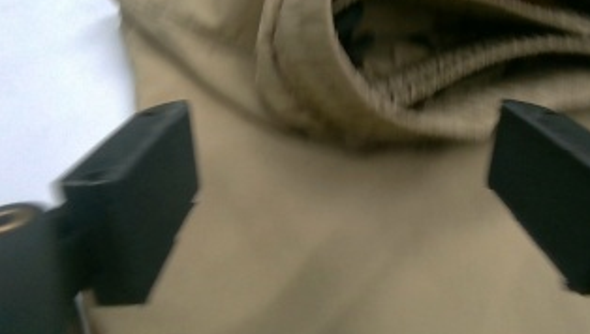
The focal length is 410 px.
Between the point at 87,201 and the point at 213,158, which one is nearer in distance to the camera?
the point at 87,201

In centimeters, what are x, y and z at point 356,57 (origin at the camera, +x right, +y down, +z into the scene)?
(3.2, -5.8, 21.2)

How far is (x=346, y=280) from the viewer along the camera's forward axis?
15.4 cm

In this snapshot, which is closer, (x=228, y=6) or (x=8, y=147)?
(x=8, y=147)

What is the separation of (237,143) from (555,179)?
13.4cm

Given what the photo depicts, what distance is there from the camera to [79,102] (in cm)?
19.3

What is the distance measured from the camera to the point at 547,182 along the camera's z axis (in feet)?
0.260

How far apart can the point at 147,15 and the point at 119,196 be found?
173 millimetres

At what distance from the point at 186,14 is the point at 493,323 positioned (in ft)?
0.661

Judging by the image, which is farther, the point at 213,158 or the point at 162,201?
the point at 213,158

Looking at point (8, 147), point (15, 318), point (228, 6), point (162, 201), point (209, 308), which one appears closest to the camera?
point (15, 318)

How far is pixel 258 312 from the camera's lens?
0.145 m

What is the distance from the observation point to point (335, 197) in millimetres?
175

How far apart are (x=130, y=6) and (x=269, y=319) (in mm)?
175

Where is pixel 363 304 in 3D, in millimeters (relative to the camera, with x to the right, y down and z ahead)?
(25, 50, 149)

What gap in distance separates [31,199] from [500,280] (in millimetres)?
186

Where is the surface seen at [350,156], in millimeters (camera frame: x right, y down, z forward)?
(26, -5, 188)

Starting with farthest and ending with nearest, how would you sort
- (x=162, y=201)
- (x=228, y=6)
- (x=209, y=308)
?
(x=228, y=6) → (x=209, y=308) → (x=162, y=201)

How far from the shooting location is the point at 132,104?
0.195 metres

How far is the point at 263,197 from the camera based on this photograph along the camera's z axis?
172 millimetres

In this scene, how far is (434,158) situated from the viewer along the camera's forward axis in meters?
0.191

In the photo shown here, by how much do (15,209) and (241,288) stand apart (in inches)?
3.43

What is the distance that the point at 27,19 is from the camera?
8.77 inches
